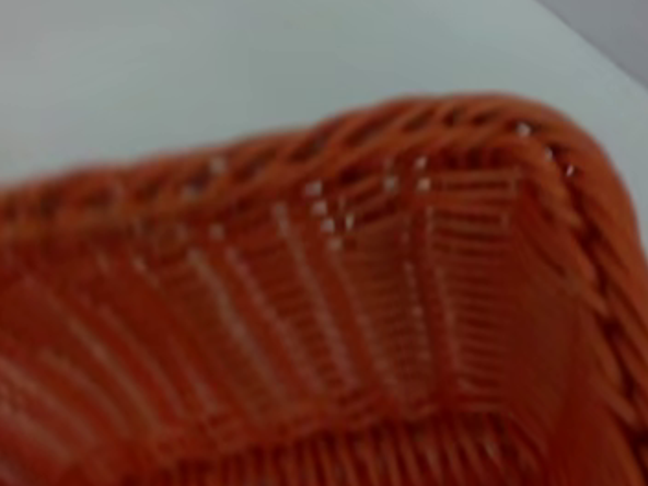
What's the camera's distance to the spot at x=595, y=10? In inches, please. About 15.8 in
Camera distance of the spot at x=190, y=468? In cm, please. About 35.2 cm
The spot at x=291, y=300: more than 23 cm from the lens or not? Yes
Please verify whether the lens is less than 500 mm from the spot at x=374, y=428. Yes
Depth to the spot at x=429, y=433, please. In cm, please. About 34.1 cm
